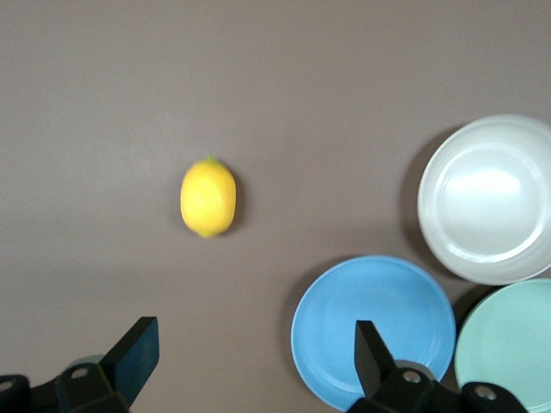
In this image, is the blue plate at <372, 297> less than 0.5m from the tips of the fingers? (Y/N)
Y.
the move, not forward, that aims the claw at the mint green plate at <509, 344>?
0.302m right, then 0.130m down.
Vertically, in the gripper's view, how far is the beige-pink plate at <487, 200> from the jaws' center line?
0.053m up.
Need depth of the mint green plate at <509, 344> from the camera.
Roughly 0.418m.
quick check: the beige-pink plate at <487, 200> left or right of the tool tip
Right.
